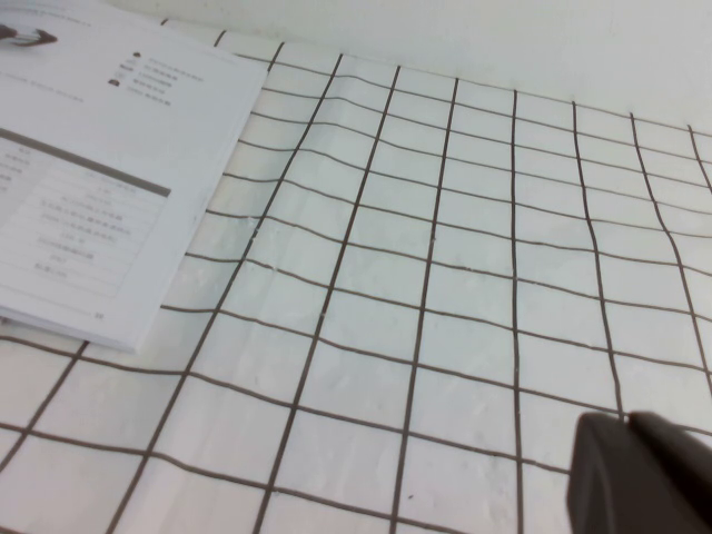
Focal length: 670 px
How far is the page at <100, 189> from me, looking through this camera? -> 355 millimetres
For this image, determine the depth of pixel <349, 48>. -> 567 millimetres
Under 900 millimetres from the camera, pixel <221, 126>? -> yes
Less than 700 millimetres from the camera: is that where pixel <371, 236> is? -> yes
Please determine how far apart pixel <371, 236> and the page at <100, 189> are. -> 149 millimetres
